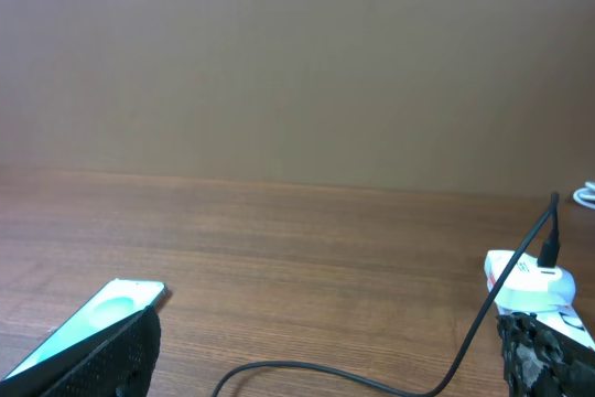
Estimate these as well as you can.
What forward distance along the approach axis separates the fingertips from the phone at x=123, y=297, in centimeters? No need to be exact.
22 cm forward.
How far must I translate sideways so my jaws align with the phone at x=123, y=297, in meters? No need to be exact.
Close to 0.22 m to the left.
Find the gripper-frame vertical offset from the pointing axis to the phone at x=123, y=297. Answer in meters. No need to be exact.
Go 0.17 m down.
